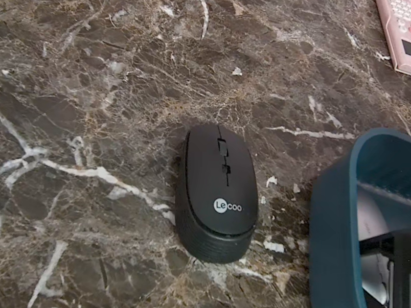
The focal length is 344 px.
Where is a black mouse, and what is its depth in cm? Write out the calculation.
Pixel: (218, 196)
Edge pixels: (215, 263), (218, 125)
Apparent size = sqrt((218 - 215)**2 + (263 - 125)**2) = 138 px
Actual size ~ 9.5 cm
Depth = focal length * actual size / apparent size = 344 * 9.5 / 138 = 23.7 cm
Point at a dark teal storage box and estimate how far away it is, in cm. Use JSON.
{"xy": [331, 260], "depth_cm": 23.0}
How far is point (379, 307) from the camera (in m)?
0.225
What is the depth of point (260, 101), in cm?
31.8
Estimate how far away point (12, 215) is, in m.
0.207
